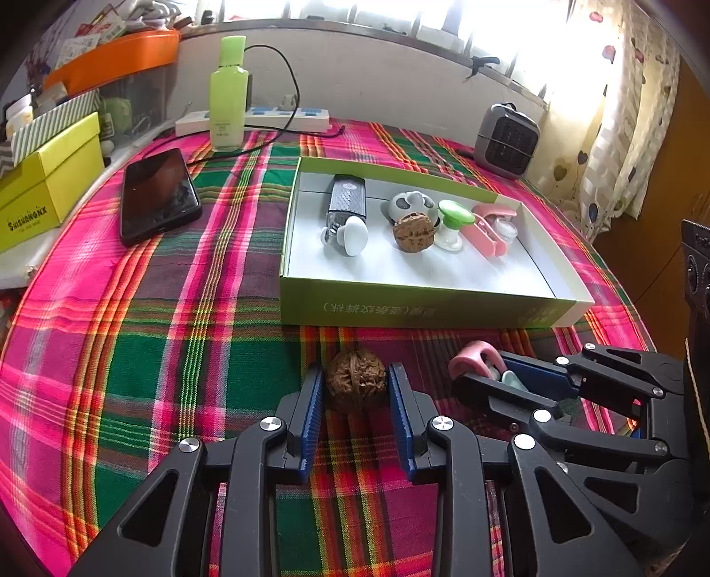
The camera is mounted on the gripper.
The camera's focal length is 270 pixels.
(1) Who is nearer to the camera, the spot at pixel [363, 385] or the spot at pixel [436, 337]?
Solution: The spot at pixel [363, 385].
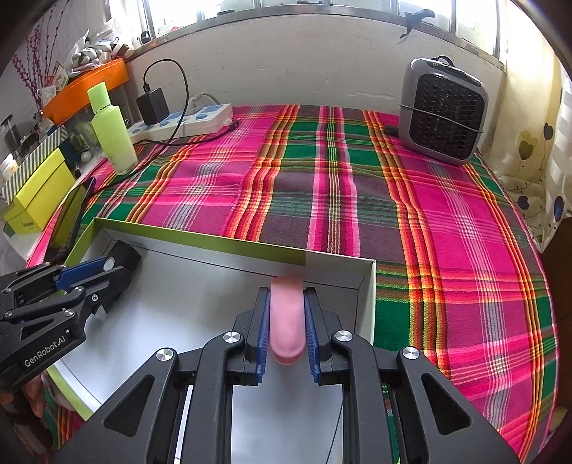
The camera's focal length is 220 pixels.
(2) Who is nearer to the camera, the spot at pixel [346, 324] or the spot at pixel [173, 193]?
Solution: The spot at pixel [346, 324].
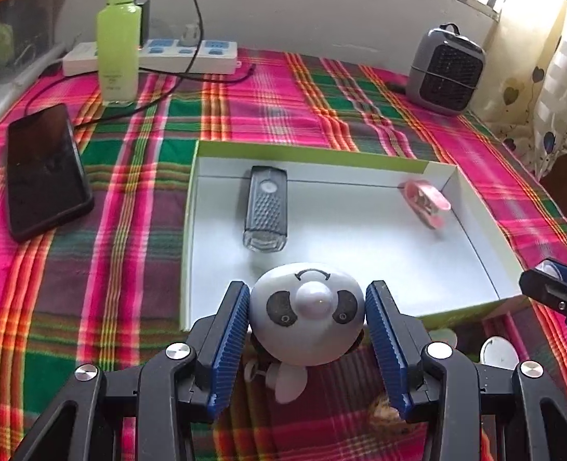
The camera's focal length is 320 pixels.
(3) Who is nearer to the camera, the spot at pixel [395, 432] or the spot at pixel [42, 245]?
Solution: The spot at pixel [395, 432].
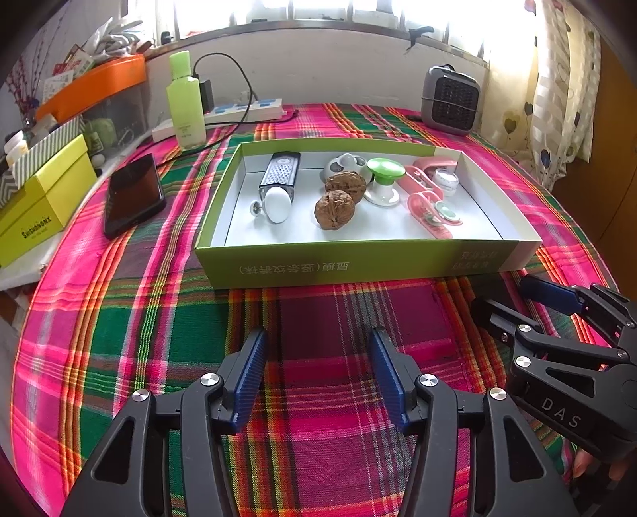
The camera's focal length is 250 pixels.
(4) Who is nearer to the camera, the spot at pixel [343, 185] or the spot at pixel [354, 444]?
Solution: The spot at pixel [354, 444].
